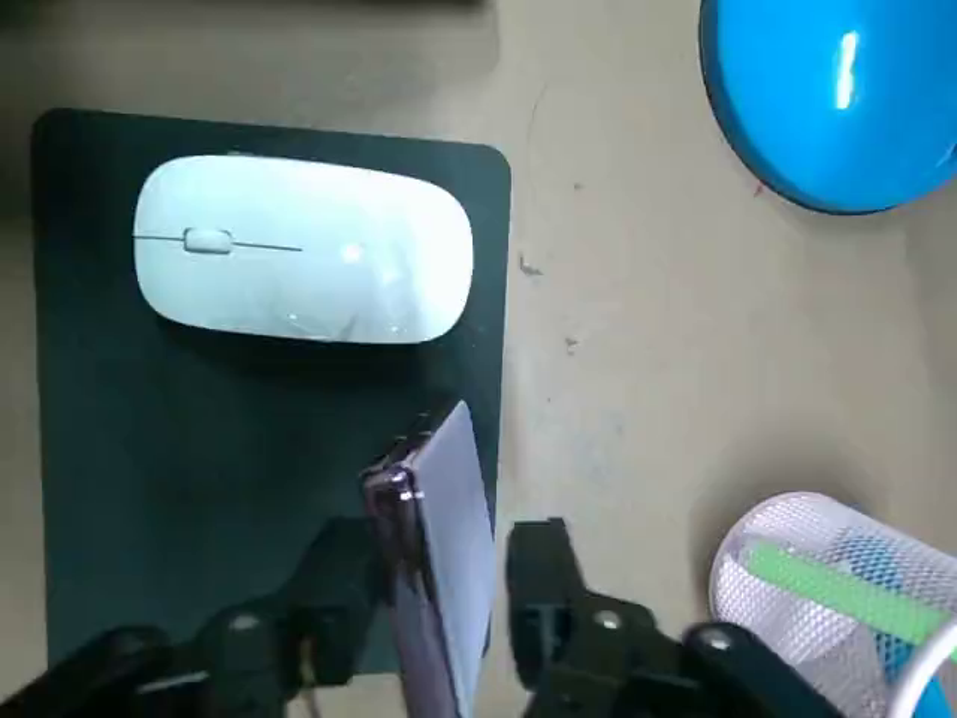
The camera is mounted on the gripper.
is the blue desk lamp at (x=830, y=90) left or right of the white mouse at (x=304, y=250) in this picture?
Right
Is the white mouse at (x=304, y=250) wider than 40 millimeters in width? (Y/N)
Y
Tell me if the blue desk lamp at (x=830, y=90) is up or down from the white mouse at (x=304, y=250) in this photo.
Up
